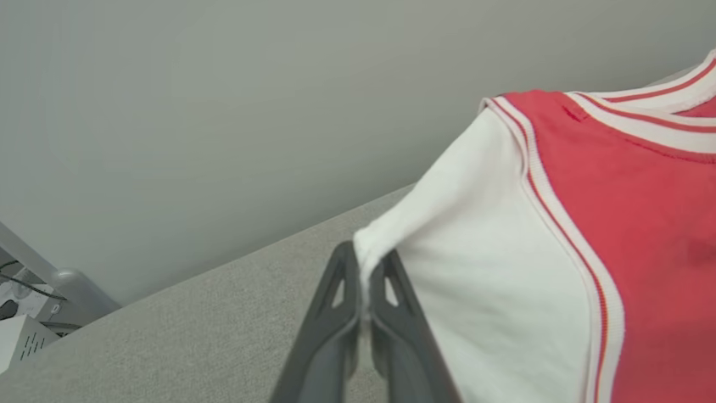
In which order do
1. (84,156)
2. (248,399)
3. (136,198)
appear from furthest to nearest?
(136,198) → (84,156) → (248,399)

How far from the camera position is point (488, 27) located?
1.789 ft

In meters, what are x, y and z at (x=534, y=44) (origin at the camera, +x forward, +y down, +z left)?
(0.590, -0.218, -0.246)

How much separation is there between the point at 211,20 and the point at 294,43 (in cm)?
9.1

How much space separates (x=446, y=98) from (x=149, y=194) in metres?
0.426

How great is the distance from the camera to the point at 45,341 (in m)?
0.685

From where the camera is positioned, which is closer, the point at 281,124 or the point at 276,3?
the point at 276,3

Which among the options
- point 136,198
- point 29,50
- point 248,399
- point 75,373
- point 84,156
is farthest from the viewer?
point 136,198

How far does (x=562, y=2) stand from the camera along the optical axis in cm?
56.0

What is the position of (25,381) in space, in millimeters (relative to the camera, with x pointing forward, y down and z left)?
(340, 159, 294)

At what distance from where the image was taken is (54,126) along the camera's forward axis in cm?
44.1

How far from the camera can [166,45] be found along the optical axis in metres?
0.427

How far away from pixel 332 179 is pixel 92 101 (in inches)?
12.53

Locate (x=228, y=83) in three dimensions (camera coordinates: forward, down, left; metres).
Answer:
(0.477, -0.135, 0.148)

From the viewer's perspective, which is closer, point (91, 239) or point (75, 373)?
point (75, 373)

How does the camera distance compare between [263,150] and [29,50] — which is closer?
[29,50]

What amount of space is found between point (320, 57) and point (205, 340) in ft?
1.110

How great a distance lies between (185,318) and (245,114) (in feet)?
0.864

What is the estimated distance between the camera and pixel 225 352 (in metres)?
0.312

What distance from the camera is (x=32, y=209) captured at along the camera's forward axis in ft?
1.621

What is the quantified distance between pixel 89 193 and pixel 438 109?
1.569 feet

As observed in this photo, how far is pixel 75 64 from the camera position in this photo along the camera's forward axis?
40.8 cm

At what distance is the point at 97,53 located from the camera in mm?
409
